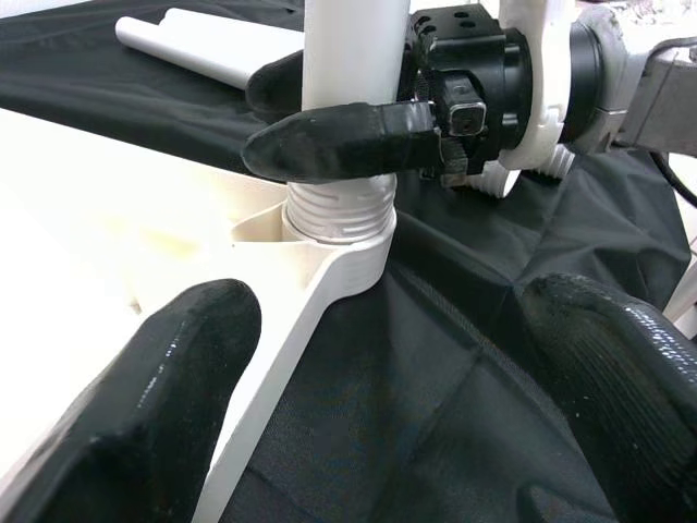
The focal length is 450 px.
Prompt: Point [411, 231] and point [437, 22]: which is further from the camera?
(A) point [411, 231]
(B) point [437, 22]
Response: A

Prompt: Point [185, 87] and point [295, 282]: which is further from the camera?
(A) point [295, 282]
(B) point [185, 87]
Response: B

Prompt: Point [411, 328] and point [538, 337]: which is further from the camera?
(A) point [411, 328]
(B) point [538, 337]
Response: A

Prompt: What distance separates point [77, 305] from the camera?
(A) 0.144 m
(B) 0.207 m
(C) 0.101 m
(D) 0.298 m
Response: B

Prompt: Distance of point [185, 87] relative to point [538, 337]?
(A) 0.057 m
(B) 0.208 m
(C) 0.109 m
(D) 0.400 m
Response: D

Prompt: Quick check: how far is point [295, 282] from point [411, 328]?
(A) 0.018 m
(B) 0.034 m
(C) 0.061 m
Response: C

